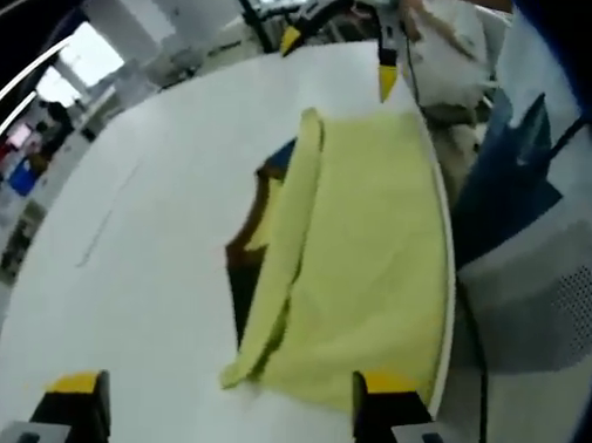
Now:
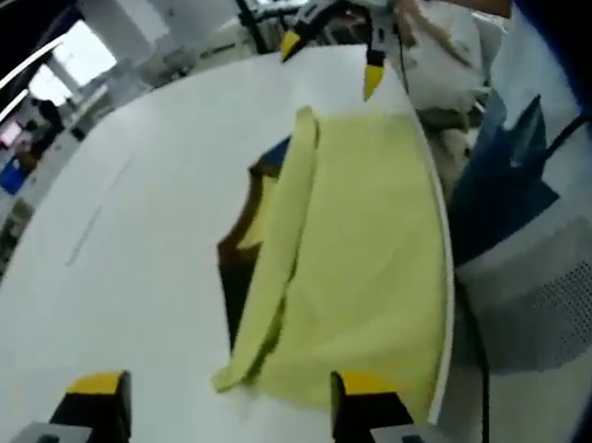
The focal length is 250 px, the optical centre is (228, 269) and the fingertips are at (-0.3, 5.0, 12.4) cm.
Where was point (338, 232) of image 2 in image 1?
[341, 235]
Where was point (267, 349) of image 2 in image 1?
[272, 348]
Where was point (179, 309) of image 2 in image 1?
[189, 310]
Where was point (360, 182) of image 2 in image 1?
[364, 184]
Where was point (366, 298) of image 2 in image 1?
[367, 299]
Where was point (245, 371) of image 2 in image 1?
[251, 367]
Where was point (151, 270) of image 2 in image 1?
[162, 271]
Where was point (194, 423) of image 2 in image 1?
[200, 419]
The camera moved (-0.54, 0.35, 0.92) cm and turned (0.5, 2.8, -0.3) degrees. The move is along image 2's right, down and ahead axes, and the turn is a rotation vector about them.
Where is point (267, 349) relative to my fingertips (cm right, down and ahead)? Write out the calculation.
Match in image 1: (272, 348)
Lens distortion: small
Without the rotation = (272, 348) rotated by (-0.5, -2.8, 0.3) degrees = (259, 350)
Shift in x = 259 - 267 = -8 px, too small to triangulate
Estimated depth: about 20.1 cm
Right of the camera: about 3.4 cm
Down from the camera: about 6.7 cm
Offset = (right, down, depth) - fingertips = (3.4, 6.7, 20.1) - (-0.3, 5.0, 12.4) = (3.7, 1.7, 7.7) cm
Between the fingers? no
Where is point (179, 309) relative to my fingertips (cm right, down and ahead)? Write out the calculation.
Match in image 1: (189, 310)
Lens distortion: small
Without the rotation = (189, 310) rotated by (-0.5, -2.8, 0.3) degrees = (176, 312)
Shift in x = 176 - 179 = -3 px, too small to triangulate
Estimated depth: about 26.0 cm
Right of the camera = (x - centre x) * depth / focal length = (179 - 228) * 26.0 / 250 = -5.1 cm
Down from the camera = (y - centre y) * depth / focal length = (309 - 269) * 26.0 / 250 = 4.2 cm
Offset = (right, down, depth) - fingertips = (-5.1, 4.2, 26.0) - (-0.3, 5.0, 12.4) = (-4.8, -0.8, 13.6) cm
Between the fingers? no
